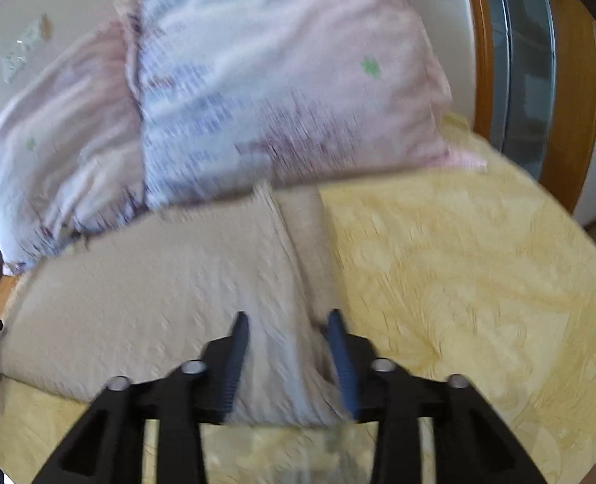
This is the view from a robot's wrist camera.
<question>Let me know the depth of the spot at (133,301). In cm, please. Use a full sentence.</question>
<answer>The estimated depth of the spot at (133,301) from the camera is 20.1 centimetres.</answer>
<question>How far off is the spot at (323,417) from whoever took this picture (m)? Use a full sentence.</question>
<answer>The z-distance from the camera to the spot at (323,417) is 0.110 metres.</answer>
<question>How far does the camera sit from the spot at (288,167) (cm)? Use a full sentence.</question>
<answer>The distance between the lens and the spot at (288,167) is 28.4 centimetres.</answer>
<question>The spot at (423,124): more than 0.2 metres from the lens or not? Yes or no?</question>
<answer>yes</answer>
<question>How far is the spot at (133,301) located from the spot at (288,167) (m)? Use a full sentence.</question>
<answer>The straight-line distance between the spot at (133,301) and the spot at (288,167) is 0.217 metres.</answer>
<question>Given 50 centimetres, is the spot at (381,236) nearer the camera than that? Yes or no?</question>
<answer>yes</answer>
